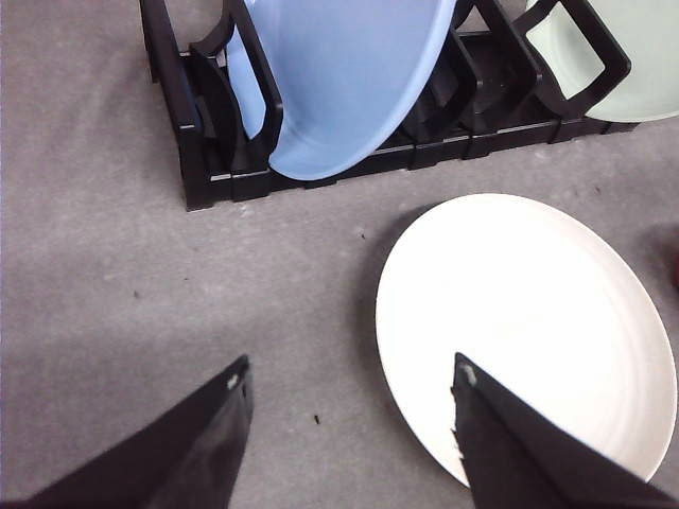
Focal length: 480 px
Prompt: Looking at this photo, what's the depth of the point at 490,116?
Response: around 38.0 cm

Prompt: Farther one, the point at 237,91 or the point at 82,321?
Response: the point at 237,91

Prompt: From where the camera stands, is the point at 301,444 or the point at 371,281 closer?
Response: the point at 301,444

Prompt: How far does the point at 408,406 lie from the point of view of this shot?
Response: around 27.2 cm

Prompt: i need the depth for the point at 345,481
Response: around 26.4 cm

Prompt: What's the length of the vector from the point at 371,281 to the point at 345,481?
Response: around 12.2 cm

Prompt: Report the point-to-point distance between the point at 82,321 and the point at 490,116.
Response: around 31.6 cm

